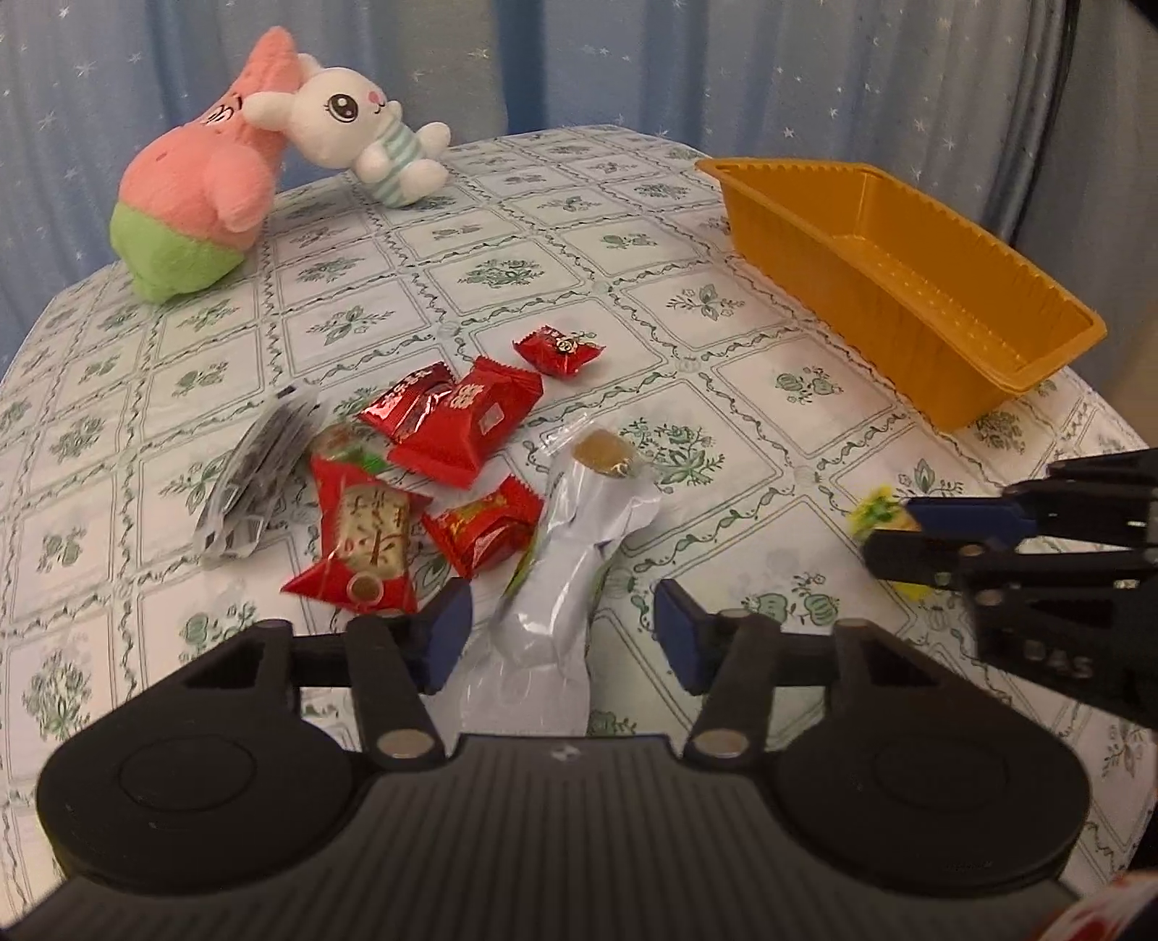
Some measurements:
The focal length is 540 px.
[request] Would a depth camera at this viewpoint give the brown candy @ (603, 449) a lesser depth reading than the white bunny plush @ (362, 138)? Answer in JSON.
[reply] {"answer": "yes"}
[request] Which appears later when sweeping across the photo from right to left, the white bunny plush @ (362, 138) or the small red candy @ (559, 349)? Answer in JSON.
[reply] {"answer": "the white bunny plush"}
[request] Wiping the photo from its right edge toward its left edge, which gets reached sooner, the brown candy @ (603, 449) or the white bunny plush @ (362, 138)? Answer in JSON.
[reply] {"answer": "the brown candy"}
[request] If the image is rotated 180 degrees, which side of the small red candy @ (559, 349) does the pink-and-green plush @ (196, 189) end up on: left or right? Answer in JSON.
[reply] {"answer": "right"}
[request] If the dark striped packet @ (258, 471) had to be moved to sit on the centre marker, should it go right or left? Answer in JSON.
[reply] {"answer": "right"}
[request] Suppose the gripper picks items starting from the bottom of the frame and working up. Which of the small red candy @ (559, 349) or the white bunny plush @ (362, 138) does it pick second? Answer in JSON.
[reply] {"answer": "the white bunny plush"}
